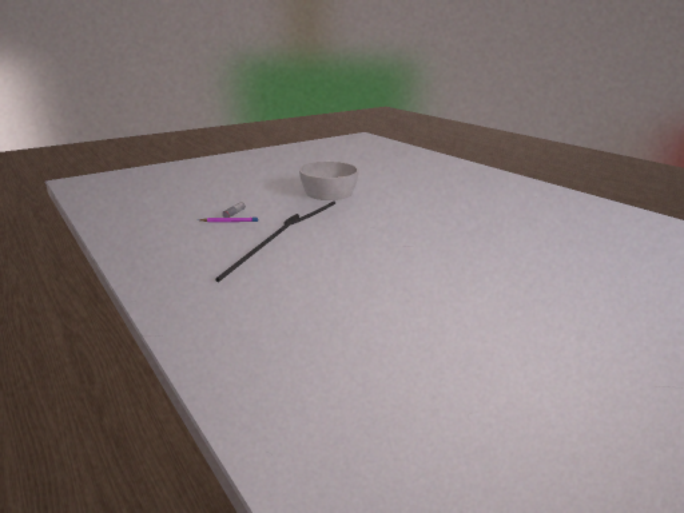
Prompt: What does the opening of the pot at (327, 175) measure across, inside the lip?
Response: ~4.2 inches

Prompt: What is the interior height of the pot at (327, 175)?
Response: ~1.7 inches

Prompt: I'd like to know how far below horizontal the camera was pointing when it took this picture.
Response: ~27°

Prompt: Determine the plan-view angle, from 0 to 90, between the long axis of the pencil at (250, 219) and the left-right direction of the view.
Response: ~3°

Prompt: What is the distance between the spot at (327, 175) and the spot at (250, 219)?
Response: ~9.5 inches

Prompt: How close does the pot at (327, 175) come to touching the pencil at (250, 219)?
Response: ~5.4 inches

